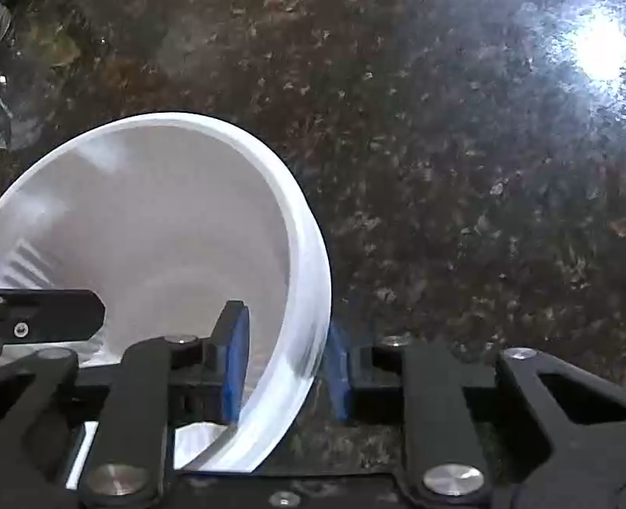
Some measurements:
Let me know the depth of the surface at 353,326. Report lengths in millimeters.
Maybe 209 mm.

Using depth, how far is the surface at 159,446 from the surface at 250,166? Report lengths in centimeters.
It's about 9.8 cm.

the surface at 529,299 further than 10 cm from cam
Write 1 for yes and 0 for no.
1

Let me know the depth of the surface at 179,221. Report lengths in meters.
Its depth is about 0.186 m.

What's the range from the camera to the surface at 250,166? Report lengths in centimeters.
Around 15.1 cm.

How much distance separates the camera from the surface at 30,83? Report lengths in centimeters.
Depth: 35.4 cm.

